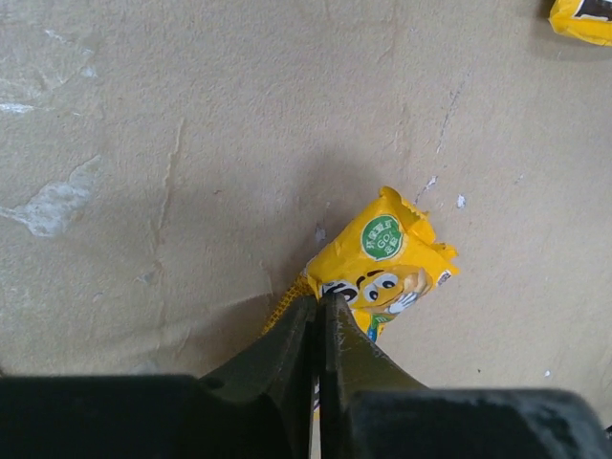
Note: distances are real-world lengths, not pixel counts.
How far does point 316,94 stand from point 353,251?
5.6 centimetres

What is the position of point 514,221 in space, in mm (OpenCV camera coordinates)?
(108, -4, 202)

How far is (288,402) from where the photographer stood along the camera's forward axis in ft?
0.215

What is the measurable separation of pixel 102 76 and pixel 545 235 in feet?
0.712

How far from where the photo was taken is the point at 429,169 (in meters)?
0.172

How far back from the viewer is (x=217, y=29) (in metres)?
0.126

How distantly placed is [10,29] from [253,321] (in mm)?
115

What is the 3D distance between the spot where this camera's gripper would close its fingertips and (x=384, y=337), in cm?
6.1

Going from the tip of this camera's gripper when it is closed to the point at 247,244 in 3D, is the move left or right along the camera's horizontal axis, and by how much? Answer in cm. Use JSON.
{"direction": "left", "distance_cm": 2.7}

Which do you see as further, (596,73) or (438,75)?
(596,73)

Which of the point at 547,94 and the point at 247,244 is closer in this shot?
the point at 247,244

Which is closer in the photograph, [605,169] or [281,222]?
[281,222]

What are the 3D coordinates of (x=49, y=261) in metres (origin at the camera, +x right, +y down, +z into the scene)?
(-0.077, 0.010, 0.130)

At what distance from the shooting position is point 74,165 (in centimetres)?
12.5

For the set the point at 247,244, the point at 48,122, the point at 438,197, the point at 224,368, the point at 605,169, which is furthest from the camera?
the point at 605,169

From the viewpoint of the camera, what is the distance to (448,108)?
165mm

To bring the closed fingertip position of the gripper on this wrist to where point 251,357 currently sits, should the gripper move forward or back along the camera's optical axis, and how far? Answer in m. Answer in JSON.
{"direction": "back", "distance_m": 0.060}

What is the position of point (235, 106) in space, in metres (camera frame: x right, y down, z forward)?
(-0.022, -0.040, 0.135)

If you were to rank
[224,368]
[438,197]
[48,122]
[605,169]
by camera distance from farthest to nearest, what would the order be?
1. [605,169]
2. [438,197]
3. [48,122]
4. [224,368]

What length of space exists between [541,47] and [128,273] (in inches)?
7.55

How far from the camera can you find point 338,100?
5.80 inches

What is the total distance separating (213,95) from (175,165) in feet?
0.083

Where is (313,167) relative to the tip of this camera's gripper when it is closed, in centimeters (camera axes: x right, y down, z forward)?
(-0.3, -4.9, 0.4)

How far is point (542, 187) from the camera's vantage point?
0.203m

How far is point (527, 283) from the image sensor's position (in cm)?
22.3

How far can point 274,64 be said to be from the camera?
0.444 ft
